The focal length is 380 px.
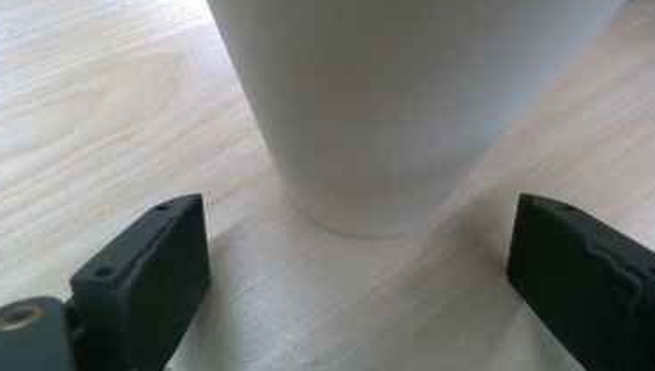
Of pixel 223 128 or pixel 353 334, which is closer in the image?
pixel 353 334

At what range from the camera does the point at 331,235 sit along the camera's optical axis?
107 mm

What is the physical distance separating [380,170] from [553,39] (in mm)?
30

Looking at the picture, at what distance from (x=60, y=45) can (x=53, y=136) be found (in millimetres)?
45

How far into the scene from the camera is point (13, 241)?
103mm

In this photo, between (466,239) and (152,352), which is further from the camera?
(466,239)

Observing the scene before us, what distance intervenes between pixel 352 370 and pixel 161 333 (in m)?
0.046

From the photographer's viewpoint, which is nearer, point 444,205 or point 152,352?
point 152,352

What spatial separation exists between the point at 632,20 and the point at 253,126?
0.157 metres

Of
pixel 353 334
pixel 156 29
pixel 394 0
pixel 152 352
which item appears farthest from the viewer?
pixel 156 29

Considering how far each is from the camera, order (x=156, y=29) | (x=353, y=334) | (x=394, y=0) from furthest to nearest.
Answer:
(x=156, y=29), (x=353, y=334), (x=394, y=0)

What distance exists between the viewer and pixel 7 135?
0.396 feet

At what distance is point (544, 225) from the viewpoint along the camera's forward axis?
0.258 feet

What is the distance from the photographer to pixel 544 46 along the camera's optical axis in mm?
41

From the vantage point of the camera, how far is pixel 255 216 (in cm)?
10.9

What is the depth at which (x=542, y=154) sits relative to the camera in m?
0.122

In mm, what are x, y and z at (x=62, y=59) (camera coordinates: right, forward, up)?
(-98, 138, 47)

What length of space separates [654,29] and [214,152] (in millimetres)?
176

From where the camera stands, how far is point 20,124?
12.3 centimetres

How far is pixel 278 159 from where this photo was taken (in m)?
0.079

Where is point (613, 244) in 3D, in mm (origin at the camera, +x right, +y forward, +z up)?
(49, 66, -10)

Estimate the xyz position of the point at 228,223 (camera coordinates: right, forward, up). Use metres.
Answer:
(-0.028, 0.108, -0.011)

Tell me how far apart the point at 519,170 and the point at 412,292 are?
0.053 metres
